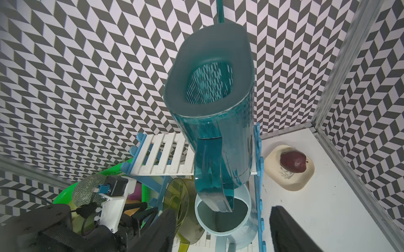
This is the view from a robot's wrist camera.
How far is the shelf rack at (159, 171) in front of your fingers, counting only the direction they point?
16.2 cm.

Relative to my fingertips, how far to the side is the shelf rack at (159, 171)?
10.3 cm left.

